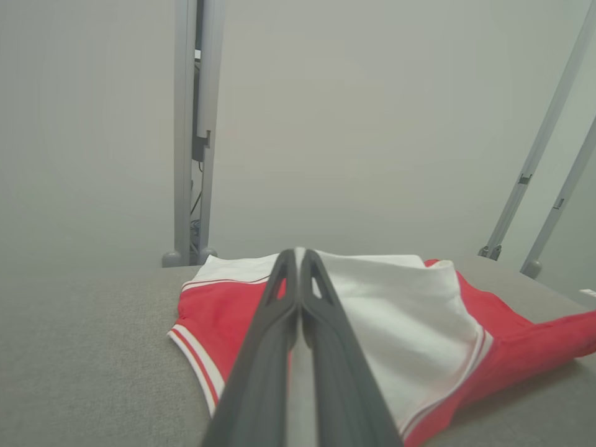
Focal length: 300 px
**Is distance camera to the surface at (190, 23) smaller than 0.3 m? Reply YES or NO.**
NO

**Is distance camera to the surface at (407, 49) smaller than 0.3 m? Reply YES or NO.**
NO

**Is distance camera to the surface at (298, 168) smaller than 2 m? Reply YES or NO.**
YES

